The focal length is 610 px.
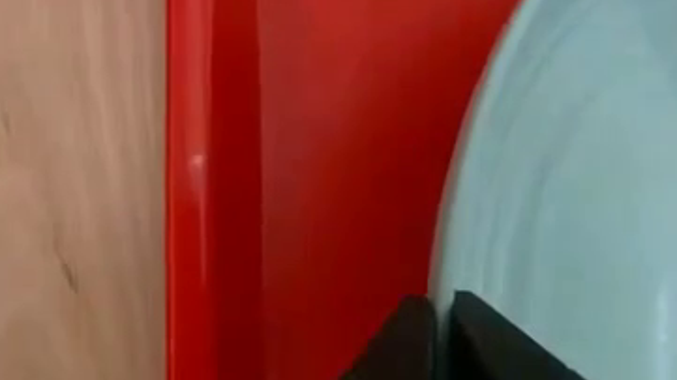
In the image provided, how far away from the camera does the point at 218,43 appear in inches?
5.33

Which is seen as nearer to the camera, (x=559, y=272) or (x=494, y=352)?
(x=494, y=352)

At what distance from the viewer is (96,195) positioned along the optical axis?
0.466 ft

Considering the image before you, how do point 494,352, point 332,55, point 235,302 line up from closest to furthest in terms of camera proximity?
point 494,352 → point 235,302 → point 332,55

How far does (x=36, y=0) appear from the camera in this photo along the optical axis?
0.469ft

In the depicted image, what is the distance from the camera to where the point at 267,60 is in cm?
15.6

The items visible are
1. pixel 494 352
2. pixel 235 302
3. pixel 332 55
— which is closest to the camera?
pixel 494 352

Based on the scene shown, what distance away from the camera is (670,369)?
0.155 m

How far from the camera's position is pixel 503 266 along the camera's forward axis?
132 mm

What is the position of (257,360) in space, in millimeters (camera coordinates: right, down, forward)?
(-19, 41, 145)

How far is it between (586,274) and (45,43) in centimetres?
13.9

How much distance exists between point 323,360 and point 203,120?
0.066 metres

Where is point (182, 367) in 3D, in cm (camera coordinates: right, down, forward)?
(-3.1, 3.6, 12.2)

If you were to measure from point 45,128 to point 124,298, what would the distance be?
0.043m

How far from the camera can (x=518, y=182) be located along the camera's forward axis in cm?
13.4

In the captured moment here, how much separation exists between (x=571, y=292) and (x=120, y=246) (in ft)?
0.353

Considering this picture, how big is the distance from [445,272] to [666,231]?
0.089m

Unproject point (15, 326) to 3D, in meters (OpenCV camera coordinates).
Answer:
(-0.070, 0.030, 0.134)

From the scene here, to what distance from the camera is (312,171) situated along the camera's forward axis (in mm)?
156

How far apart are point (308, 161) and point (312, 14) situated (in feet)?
0.130

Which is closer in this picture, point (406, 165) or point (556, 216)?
point (556, 216)

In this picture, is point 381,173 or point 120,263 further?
point 381,173

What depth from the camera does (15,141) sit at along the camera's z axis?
138 mm
